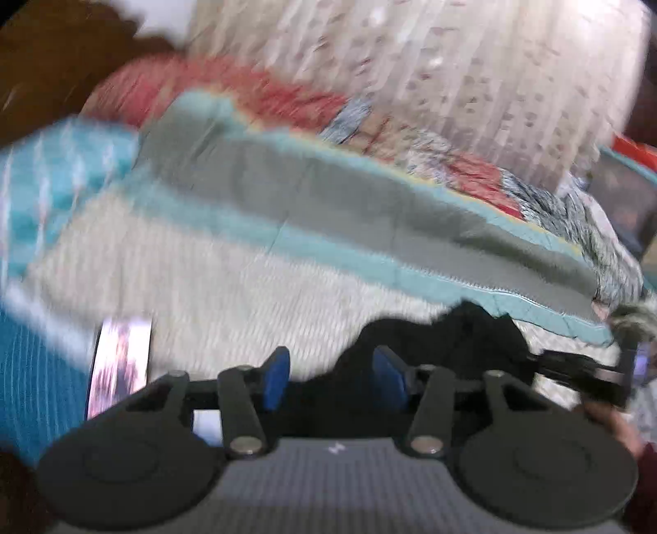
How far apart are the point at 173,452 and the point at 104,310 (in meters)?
0.363

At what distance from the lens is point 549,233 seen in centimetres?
74.2

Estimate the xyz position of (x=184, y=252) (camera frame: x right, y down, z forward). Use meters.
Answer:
(-0.238, -0.045, 0.439)

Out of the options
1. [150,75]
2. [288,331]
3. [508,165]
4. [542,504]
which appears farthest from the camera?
[508,165]

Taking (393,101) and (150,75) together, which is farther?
(393,101)

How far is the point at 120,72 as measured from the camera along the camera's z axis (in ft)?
1.760

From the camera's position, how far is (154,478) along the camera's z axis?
4.2 centimetres

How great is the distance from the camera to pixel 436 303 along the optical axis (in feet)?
1.679

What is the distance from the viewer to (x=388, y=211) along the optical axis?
0.668 metres

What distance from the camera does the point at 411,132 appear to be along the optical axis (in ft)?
3.182

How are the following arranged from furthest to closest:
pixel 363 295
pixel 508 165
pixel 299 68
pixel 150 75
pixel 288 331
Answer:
1. pixel 508 165
2. pixel 299 68
3. pixel 150 75
4. pixel 363 295
5. pixel 288 331

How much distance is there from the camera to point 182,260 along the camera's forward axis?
42.4cm

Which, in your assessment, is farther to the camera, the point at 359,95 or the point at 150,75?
the point at 359,95

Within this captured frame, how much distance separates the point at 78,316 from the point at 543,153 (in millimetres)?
1774

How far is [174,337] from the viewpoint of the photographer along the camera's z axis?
1.028 ft

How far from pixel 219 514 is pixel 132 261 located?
46.3cm

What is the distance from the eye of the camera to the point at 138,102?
54.2 centimetres

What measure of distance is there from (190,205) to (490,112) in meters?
1.303

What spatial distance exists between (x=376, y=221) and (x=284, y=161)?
0.253 meters

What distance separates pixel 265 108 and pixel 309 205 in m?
0.448

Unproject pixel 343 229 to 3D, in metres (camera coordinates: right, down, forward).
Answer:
(0.016, -0.105, 0.615)

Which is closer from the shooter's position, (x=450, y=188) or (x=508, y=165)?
(x=450, y=188)

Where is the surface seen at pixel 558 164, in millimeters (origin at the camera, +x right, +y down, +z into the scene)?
(1145, -602, 1185)
